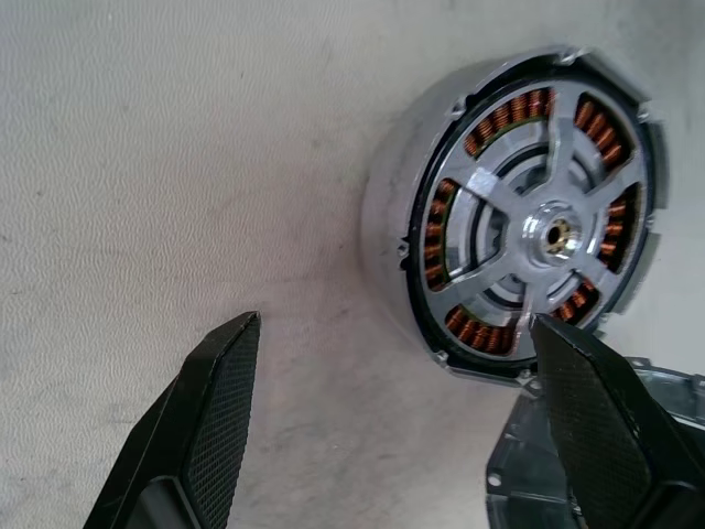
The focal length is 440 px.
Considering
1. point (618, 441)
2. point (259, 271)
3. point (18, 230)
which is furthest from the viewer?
point (259, 271)

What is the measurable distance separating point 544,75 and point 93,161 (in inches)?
4.33

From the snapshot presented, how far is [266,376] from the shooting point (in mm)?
122

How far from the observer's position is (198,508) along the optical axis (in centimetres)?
6.6

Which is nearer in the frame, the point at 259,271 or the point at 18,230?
the point at 18,230

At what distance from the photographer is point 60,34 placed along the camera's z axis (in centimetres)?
8.6

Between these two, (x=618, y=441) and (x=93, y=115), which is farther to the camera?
(x=93, y=115)

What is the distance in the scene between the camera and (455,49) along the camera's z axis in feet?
0.406

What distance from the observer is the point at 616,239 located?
13.0cm

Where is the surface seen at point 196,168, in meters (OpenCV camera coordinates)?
(-0.035, -0.022, 0.102)

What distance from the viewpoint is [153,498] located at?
0.060 metres

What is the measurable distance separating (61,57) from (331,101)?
2.32 inches

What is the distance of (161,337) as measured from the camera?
106 millimetres

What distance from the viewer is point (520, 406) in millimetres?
107

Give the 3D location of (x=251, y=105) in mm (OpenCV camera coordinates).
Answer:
(-23, -38, 104)

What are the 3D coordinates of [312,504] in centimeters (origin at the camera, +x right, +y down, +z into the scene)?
(-1.1, 7.7, 14.0)

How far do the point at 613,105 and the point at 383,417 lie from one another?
0.114m

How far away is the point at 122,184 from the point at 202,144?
0.020 meters

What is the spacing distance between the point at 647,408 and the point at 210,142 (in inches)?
3.95

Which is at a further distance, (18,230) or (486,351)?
(486,351)

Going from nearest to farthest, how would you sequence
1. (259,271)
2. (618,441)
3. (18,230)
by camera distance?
(618,441) → (18,230) → (259,271)

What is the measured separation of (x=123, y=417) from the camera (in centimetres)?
10.7

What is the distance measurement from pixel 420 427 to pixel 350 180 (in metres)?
0.089
